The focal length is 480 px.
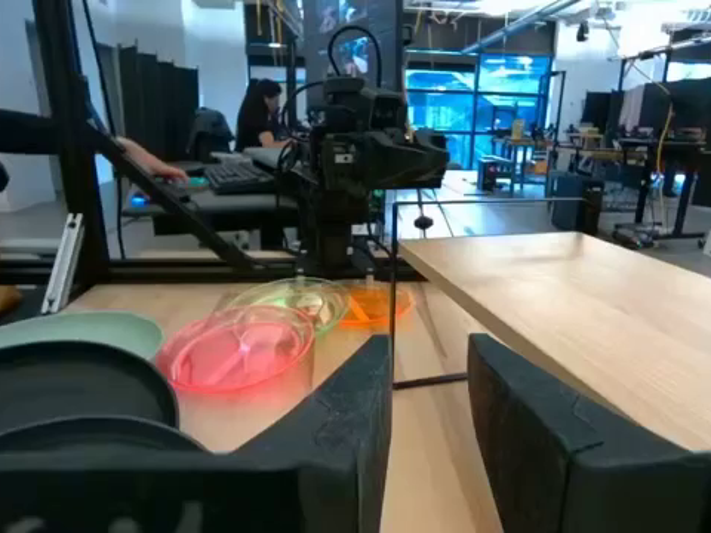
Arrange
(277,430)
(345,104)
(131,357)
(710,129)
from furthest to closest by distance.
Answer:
(710,129) → (345,104) → (131,357) → (277,430)

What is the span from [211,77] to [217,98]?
219 mm

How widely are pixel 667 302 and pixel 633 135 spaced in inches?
188.27

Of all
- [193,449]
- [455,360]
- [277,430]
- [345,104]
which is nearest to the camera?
[277,430]

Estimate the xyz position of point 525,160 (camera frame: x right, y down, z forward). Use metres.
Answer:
(1.886, -1.176, 5.224)

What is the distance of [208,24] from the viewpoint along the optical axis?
518.0 cm

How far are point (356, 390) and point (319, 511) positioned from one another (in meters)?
0.037

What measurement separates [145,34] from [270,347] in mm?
5556

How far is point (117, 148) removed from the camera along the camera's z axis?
702 mm

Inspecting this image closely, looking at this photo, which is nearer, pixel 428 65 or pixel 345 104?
pixel 345 104

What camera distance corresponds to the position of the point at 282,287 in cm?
72.7

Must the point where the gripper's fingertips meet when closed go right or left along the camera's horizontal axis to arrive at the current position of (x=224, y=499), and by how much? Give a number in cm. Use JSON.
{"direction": "left", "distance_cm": 2.8}

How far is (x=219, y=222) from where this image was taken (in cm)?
103.5

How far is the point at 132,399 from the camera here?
15.05 inches

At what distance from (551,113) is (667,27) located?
149.8 centimetres

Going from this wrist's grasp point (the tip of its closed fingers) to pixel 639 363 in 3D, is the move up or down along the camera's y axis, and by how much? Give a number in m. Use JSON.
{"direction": "down", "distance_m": 0.027}

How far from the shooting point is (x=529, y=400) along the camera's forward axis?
0.233ft

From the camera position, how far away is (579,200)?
444.8cm

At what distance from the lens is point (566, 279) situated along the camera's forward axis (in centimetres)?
33.8

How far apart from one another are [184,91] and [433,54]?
2.740 metres

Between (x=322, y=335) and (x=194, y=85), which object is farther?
(x=194, y=85)

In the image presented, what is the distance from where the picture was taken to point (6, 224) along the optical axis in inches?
163.33

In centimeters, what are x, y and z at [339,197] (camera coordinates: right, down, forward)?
(-2.2, -10.2, 72.0)

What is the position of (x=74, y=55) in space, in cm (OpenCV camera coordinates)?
(-37.6, -28.4, 67.2)

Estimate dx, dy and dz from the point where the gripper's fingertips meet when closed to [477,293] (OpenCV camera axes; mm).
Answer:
(60, -1, 196)

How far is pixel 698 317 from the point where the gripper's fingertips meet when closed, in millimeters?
250

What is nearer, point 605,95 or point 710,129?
point 710,129
